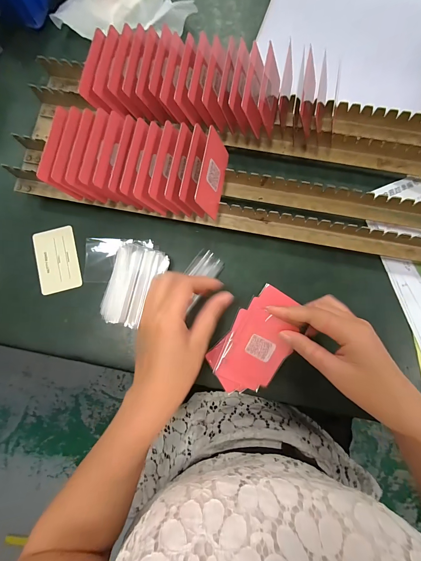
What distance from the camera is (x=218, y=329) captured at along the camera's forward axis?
332mm

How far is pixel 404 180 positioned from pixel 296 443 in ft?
1.251

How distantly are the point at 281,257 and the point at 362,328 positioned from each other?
12.7 centimetres

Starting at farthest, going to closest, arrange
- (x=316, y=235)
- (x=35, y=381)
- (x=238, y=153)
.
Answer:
(x=35, y=381)
(x=238, y=153)
(x=316, y=235)

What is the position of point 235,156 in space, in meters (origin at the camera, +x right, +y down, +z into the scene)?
(0.034, -0.173, 0.366)

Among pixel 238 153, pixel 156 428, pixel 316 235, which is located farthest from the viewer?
pixel 238 153

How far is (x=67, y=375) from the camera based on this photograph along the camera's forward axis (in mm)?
1049

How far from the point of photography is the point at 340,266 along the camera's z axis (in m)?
0.331

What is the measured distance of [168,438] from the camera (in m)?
0.398

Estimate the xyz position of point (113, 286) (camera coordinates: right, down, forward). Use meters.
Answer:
(-0.115, 0.007, 0.310)

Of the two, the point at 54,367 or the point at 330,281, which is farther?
the point at 54,367

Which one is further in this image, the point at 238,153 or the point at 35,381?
the point at 35,381

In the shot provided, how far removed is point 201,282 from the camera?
261 mm

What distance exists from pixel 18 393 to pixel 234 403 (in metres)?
1.079

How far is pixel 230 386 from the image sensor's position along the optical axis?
32.1 cm

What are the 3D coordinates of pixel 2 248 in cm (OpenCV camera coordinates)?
(-27.5, -4.2, 34.8)

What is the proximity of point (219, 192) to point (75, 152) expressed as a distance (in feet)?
0.521

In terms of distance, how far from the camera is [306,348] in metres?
0.259

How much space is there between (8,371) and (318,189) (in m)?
1.324

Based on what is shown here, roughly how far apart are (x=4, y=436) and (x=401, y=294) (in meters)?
1.424

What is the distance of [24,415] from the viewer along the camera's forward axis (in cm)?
105.2

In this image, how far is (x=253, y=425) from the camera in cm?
37.0

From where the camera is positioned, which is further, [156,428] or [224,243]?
[224,243]
